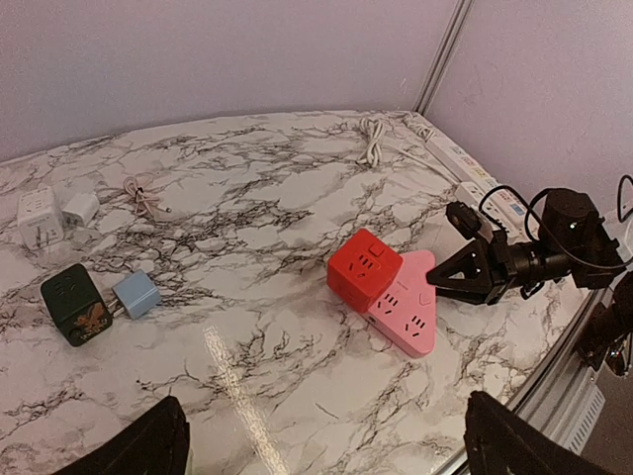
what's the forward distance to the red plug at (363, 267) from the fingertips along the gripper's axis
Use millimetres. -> 235
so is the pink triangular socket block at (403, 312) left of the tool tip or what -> no
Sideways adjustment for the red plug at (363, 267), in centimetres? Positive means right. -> 4.0
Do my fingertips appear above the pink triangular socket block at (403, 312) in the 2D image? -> no
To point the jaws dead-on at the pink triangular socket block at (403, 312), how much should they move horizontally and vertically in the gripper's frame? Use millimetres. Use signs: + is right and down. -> 92, 141
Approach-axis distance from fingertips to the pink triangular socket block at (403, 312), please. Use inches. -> 9.7
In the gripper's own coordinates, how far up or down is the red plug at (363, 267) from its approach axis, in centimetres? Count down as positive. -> 7.5
